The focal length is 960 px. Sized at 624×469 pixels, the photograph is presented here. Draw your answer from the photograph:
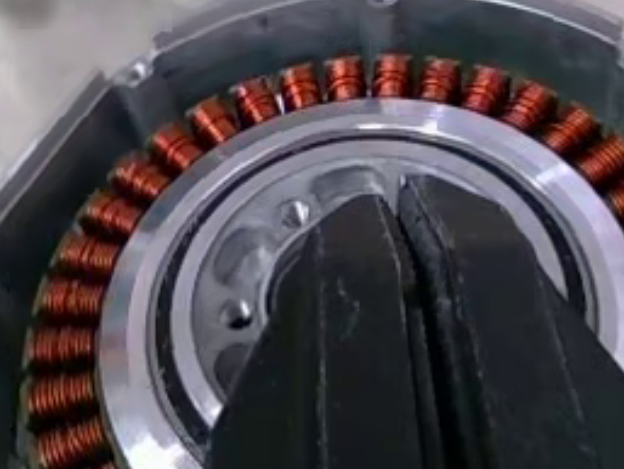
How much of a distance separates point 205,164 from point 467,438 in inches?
2.67

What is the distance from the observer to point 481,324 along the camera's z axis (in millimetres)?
71

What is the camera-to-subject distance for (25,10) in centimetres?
18.0

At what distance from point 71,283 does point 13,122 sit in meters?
0.057

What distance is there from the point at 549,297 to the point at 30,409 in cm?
6.3

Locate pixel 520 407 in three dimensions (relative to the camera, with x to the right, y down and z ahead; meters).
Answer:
(0.014, 0.011, 0.065)

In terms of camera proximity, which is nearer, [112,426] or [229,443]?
[229,443]

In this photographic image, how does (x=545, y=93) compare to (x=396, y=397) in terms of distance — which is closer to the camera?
(x=396, y=397)

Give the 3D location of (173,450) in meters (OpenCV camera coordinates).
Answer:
(-0.015, 0.023, 0.105)

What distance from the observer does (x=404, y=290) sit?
0.078 meters

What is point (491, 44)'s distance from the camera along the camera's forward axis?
12.9 centimetres

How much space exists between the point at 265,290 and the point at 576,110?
46mm

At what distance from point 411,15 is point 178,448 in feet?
0.212

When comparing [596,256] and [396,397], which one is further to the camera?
[596,256]

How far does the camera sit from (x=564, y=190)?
113 mm

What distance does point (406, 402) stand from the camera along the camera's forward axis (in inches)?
2.56

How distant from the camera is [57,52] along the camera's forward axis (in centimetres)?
17.3

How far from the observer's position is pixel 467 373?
0.067 meters

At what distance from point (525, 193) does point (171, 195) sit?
0.044 m

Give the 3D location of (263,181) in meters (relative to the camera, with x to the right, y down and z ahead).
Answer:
(-0.006, -0.007, 0.120)

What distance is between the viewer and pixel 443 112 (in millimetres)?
122
